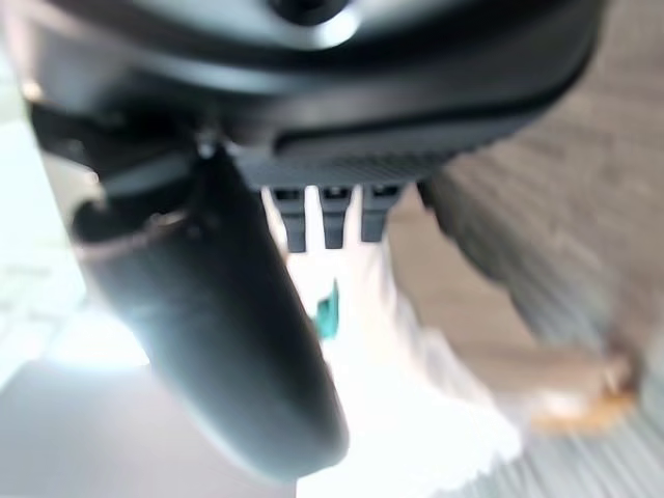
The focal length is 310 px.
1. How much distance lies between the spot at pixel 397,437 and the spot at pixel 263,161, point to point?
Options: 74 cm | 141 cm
74 cm
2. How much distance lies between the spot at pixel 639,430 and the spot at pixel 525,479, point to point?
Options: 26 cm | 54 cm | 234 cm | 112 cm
54 cm
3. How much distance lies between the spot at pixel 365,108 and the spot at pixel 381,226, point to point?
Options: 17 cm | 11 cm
11 cm
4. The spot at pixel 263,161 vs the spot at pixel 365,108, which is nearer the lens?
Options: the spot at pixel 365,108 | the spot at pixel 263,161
the spot at pixel 365,108
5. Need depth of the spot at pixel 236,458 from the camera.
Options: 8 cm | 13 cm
8 cm
